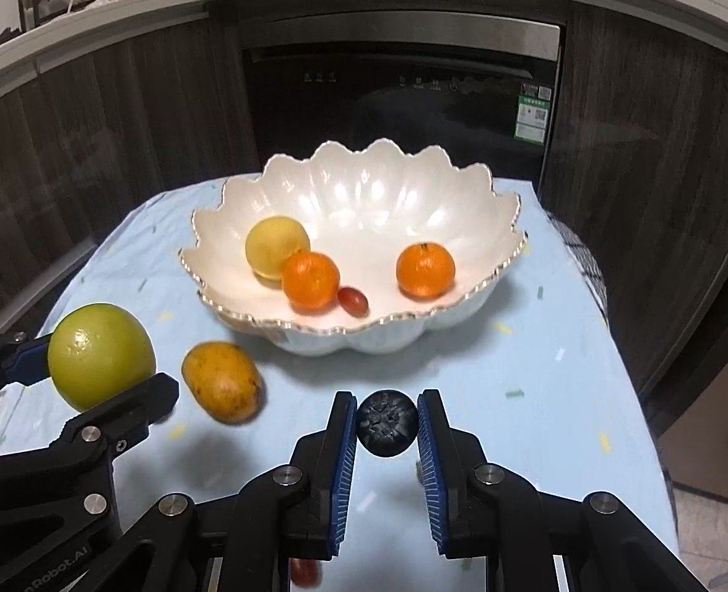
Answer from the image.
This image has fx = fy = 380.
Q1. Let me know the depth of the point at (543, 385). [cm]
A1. Approximately 24.0 cm.

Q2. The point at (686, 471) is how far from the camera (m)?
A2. Approximately 0.486 m.

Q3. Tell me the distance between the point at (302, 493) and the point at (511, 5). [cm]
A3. Approximately 54.1 cm.

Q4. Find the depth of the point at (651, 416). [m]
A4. Approximately 0.551 m.

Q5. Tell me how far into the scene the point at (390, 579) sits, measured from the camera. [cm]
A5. Approximately 16.0 cm.

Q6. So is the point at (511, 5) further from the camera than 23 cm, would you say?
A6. Yes.

